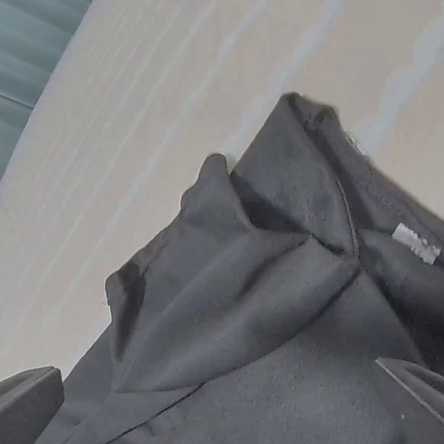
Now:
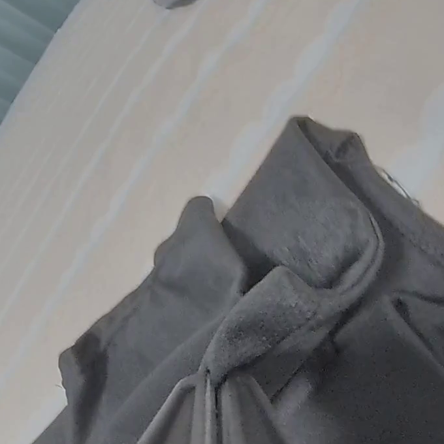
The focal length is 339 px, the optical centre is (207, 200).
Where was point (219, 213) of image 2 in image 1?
[229, 167]
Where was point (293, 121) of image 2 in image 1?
[284, 97]
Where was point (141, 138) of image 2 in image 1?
[172, 107]
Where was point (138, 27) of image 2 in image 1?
[168, 4]
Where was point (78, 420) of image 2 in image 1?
[120, 330]
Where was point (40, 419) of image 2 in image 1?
[88, 339]
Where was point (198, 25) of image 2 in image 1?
[220, 6]
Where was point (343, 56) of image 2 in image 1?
[330, 41]
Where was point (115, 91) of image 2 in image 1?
[150, 64]
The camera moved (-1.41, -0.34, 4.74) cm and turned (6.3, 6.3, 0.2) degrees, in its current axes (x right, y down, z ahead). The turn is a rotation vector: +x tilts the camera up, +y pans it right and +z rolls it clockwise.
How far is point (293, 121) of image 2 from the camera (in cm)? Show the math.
Same point in image 1: (284, 97)
Lens distortion: small
With the camera's turn undone = (284, 97) rotated by (-6.3, -6.3, -0.2) degrees = (244, 138)
Disparity in x = 244 − 293 = -49 px
Pixels from centre = 244 − 207 = 37 px
Depth = (focal length × move right − pixels from centre × move ahead) / disparity = (339 × (-1.41) − 37 × 4.74) / (-49) = (-477.99 − 175.38) / (-49) = -653.37 / (-49) = 13.3 cm
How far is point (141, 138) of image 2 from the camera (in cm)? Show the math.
Same point in image 1: (172, 107)
Lens distortion: small
With the camera's turn undone = (172, 107) rotated by (-6.3, -6.3, -0.2) degrees = (135, 145)
Disparity in y = 145 − 138 = 7 px, too small to triangulate
Depth ≈ 24.8 cm
